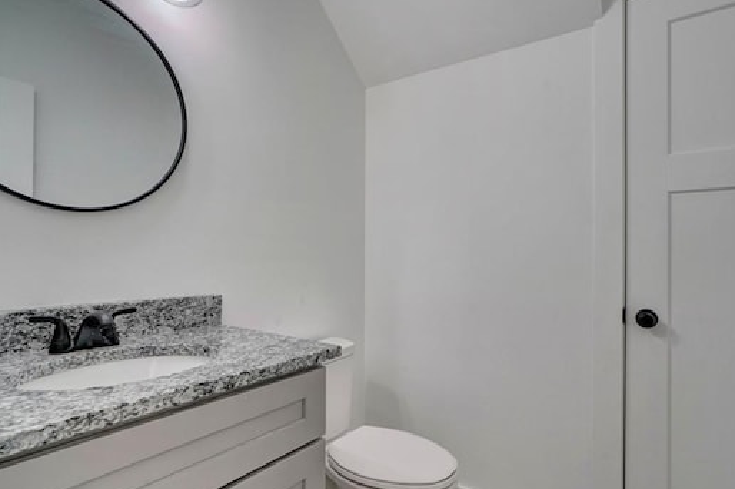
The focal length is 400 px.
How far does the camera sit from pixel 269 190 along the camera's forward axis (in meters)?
1.61

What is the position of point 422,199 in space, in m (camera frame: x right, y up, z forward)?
(0.27, 0.22, 1.92)

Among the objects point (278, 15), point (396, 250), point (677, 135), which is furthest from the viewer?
point (396, 250)

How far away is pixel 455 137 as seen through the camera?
1807 mm

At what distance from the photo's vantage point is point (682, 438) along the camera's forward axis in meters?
1.30

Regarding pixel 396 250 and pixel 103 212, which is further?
pixel 396 250

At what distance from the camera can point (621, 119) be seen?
141cm

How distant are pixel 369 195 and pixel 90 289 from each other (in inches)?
51.5

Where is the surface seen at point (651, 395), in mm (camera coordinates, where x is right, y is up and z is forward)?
(1016, -540, 1349)

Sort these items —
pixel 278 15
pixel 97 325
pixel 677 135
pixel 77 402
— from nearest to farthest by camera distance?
pixel 77 402 → pixel 97 325 → pixel 677 135 → pixel 278 15

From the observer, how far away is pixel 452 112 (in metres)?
1.82

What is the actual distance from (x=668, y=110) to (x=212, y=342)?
1.68 m

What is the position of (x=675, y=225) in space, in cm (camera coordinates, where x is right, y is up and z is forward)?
(108, 7, 133)

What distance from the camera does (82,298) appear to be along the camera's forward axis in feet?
3.62

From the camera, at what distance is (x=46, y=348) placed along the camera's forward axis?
101 centimetres

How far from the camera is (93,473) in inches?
24.0

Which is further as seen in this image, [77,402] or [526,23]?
[526,23]

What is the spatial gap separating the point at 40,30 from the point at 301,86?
0.88m

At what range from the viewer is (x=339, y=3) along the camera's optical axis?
1.84 m

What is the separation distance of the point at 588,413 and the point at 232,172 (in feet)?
5.29

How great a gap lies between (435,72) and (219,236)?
1.24 m

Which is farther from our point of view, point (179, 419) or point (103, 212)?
point (103, 212)

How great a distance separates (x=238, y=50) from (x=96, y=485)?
1404 mm
